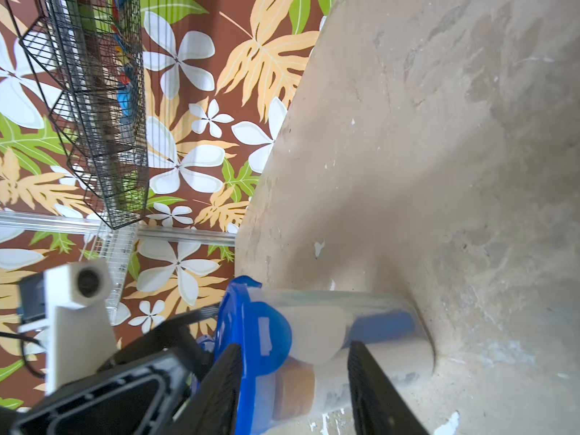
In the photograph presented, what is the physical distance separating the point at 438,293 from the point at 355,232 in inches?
4.35

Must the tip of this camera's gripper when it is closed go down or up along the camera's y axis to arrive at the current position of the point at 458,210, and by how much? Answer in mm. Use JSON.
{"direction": "up", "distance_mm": 55}

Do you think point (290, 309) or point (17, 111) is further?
point (17, 111)

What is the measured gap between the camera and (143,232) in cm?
87.1

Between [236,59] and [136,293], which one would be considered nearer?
[236,59]

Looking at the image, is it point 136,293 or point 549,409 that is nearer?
point 549,409

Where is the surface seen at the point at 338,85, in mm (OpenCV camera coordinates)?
(70, -179, 352)

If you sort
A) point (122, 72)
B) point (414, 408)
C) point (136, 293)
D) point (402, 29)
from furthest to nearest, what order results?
point (136, 293)
point (122, 72)
point (402, 29)
point (414, 408)

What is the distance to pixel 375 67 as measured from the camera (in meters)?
0.278

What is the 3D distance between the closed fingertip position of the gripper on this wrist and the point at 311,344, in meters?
0.055

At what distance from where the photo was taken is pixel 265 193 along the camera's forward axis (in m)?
0.624

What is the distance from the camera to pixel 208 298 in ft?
2.820

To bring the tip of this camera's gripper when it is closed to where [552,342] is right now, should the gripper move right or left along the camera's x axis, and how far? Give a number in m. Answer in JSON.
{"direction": "right", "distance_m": 0.134}

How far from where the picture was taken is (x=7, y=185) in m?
0.649

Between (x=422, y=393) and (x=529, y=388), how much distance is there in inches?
2.90

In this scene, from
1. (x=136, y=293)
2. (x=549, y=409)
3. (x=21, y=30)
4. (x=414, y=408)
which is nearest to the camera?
(x=549, y=409)

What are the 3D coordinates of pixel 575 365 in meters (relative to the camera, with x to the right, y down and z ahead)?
(0.139, 0.067, 0.117)

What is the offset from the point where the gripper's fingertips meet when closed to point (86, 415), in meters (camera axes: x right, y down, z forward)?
(-0.109, 0.047, 0.035)

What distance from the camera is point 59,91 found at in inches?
18.29

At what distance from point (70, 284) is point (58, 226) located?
0.833 meters

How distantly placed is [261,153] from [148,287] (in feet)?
1.823

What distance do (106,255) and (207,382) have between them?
76.0 cm

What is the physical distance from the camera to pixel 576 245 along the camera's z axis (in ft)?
0.394

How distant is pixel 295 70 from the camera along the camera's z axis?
1.650 ft

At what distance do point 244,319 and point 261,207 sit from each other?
51.6 cm

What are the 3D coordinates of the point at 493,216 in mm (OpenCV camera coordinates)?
(130, -1, 155)

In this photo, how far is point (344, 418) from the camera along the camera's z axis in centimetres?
26.7
